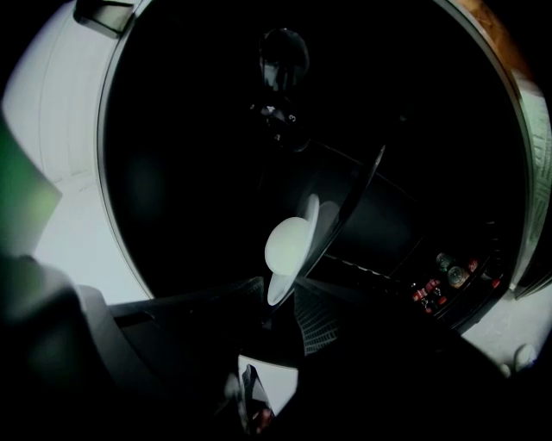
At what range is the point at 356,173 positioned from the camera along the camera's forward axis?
27.3 cm

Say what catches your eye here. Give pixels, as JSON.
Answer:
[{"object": "round food", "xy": [289, 244]}]

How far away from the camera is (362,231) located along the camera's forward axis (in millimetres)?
328

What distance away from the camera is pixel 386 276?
1.218 ft

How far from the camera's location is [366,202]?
0.969ft

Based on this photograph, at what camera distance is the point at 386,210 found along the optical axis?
291 mm

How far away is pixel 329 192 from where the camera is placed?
0.304 meters

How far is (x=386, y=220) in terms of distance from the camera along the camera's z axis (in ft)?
0.989
